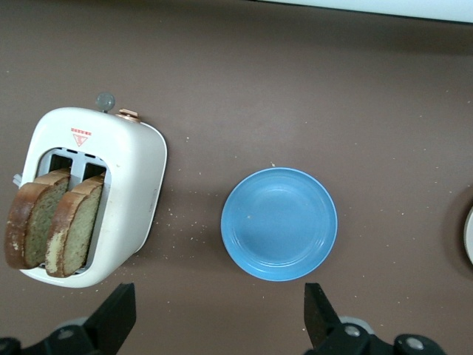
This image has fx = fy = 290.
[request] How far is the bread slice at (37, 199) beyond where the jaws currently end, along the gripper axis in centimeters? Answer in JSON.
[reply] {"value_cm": 12.6}
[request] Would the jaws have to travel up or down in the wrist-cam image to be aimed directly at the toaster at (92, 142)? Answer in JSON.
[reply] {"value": "up"}
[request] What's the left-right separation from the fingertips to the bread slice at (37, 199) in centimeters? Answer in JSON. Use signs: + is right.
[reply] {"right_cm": -19.4}
